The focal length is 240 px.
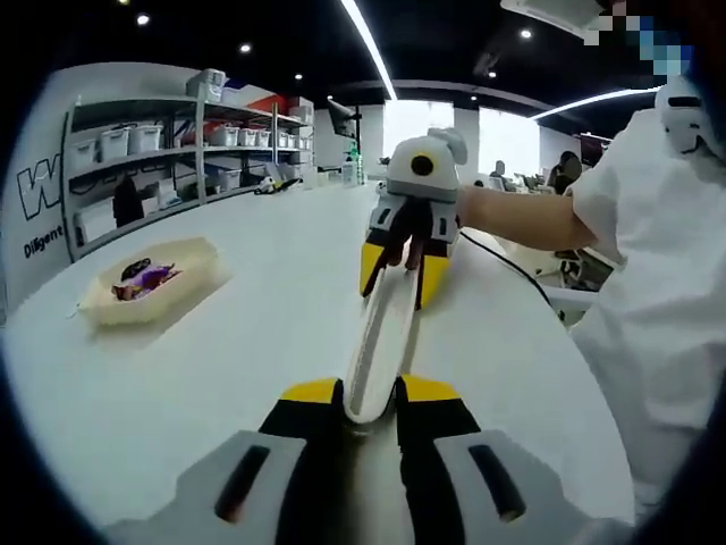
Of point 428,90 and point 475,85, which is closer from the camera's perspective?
point 475,85

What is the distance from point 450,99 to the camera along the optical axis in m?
4.14

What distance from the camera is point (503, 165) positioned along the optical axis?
155.27 inches

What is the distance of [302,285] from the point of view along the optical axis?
231mm

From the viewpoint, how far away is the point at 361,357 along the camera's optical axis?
0.467 feet

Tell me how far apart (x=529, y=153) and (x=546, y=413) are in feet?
20.62

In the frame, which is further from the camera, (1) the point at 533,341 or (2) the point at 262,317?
(2) the point at 262,317

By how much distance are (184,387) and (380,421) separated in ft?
0.40

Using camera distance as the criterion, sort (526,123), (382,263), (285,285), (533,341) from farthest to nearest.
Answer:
(526,123)
(285,285)
(382,263)
(533,341)

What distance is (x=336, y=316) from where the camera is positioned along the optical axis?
0.18 metres

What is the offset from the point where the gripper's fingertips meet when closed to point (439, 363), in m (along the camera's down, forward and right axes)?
(0.007, 0.013, 0.047)

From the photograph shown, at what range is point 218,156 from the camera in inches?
96.46

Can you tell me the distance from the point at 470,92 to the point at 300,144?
3717mm

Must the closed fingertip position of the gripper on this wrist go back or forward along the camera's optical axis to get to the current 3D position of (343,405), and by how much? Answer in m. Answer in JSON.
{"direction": "back", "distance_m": 0.026}

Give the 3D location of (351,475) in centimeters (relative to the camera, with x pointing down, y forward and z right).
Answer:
(8.8, 7.5, -0.7)

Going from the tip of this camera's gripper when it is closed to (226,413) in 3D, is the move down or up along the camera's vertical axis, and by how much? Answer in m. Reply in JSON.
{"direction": "down", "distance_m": 0.026}

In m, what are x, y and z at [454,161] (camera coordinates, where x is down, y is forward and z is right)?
(-0.106, 0.204, 0.084)

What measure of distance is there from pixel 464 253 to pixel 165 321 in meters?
0.36

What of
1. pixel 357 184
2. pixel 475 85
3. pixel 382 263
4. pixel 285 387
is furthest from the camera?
pixel 475 85

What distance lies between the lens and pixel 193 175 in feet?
6.88

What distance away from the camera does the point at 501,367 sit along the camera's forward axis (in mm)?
129

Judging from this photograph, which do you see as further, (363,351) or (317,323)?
(317,323)

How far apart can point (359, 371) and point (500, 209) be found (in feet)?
0.91

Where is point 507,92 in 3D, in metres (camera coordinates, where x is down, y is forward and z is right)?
(-3.494, 3.074, 2.728)

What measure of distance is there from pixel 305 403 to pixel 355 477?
4.2 cm

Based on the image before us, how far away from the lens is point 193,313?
0.18 metres

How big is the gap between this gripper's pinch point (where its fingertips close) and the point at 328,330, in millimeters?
52
